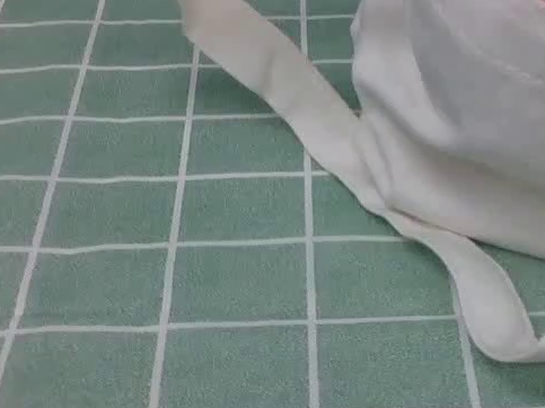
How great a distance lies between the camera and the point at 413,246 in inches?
13.42

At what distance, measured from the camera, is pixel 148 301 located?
0.33m

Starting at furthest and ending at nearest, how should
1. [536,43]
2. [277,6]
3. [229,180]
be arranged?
1. [277,6]
2. [229,180]
3. [536,43]

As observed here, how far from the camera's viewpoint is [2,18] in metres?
0.47

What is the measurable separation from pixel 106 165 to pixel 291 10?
0.421 ft

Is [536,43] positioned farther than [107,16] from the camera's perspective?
No

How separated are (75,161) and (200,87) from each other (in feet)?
0.21

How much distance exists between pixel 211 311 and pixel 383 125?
0.08 metres

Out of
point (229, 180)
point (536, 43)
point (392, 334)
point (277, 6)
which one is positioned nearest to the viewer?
point (536, 43)

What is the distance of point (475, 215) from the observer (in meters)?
0.32

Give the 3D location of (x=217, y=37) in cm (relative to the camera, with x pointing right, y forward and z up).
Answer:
(-2.0, 37.4, 6.0)

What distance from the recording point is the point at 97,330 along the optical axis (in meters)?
0.32

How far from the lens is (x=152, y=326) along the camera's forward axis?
1.050ft

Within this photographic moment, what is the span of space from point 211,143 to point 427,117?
0.12 meters

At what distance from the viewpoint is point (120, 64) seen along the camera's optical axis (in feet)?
1.44

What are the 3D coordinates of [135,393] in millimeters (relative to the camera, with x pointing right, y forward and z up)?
(-40, 300, -56)

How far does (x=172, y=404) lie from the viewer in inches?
11.66

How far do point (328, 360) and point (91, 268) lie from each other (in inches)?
3.51

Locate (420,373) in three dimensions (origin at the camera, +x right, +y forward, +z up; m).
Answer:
(0.044, 0.299, -0.051)

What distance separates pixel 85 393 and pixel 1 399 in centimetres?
2.4

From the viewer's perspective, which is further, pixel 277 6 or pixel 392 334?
pixel 277 6

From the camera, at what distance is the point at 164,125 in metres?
0.40
